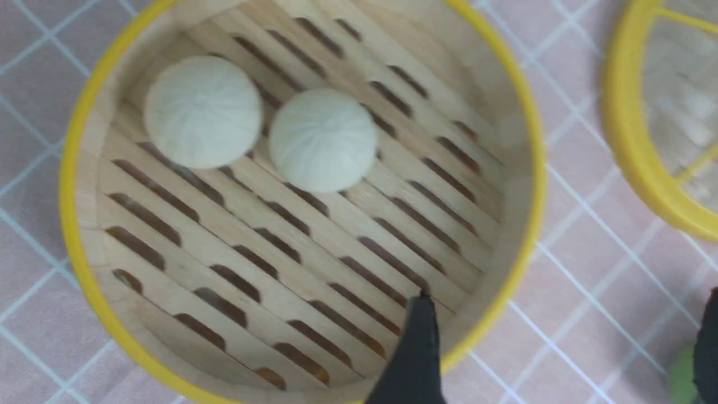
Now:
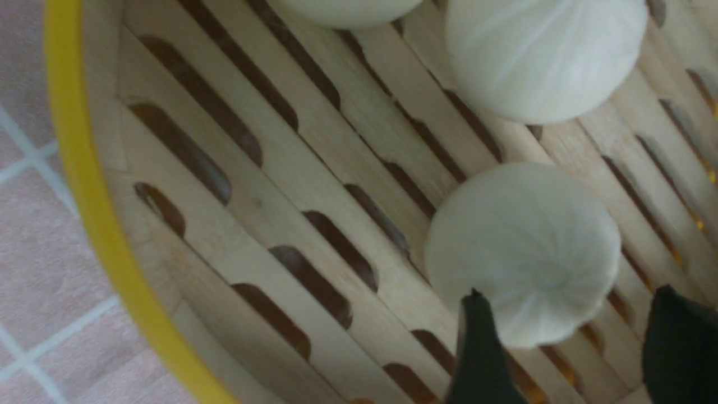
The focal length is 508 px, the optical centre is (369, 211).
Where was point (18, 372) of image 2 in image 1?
[63, 394]
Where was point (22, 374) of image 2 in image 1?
[65, 395]
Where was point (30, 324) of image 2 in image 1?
[66, 364]
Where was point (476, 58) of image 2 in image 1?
[283, 171]
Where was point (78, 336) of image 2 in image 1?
[96, 367]
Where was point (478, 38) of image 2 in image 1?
[281, 162]
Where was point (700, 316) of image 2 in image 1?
on the gripper
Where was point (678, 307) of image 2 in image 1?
on the gripper
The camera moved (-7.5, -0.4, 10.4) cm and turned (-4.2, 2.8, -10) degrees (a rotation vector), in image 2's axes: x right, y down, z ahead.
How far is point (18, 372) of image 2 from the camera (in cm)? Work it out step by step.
In image 1: (63, 394)
Lens distortion: small
With the camera's turn undone = (63, 394) rotated by (4.2, -2.8, 10) degrees = (10, 300)
Shift in y = 300 - 372 = -72 px
Pixels from centre = 300 - 211 = 89 px
Depth = (focal length * move down - pixels from centre * move ahead) / shift = (508 * (-0.4) - 89 * 10.4) / (-72) = (-203.2 - 925.6) / (-72) = -1128.8 / (-72) = 15.7 cm
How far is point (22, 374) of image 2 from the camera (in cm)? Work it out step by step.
In image 1: (65, 395)
Lens distortion: small
With the camera's turn undone = (65, 395) rotated by (4.2, -2.8, 10) degrees = (12, 301)
Shift in y = 301 - 374 = -73 px
Pixels from centre = 301 - 211 = 90 px
Depth = (focal length * move down - pixels from centre * move ahead) / shift = (508 * (-0.4) - 90 * 10.4) / (-73) = (-203.2 - 936) / (-73) = -1139.2 / (-73) = 15.6 cm
